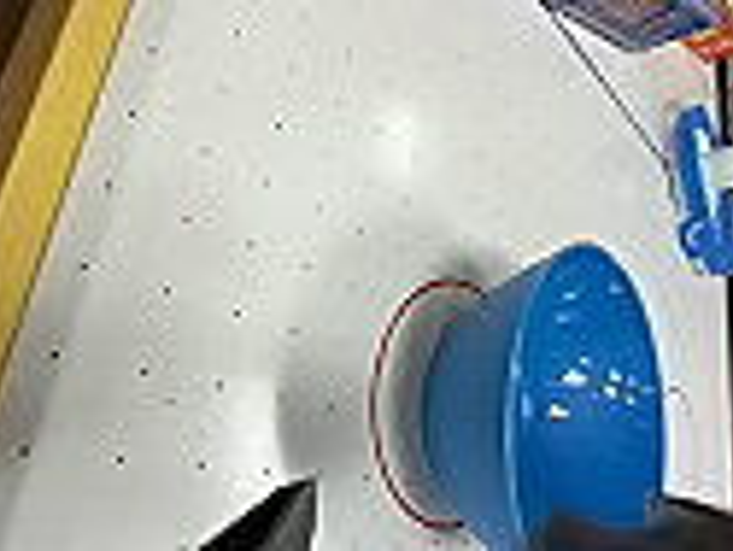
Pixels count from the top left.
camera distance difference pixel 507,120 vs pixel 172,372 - 15.4 cm
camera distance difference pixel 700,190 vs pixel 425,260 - 27.1 cm
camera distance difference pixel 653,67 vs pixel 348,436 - 32.9 cm
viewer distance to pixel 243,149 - 19.6 cm
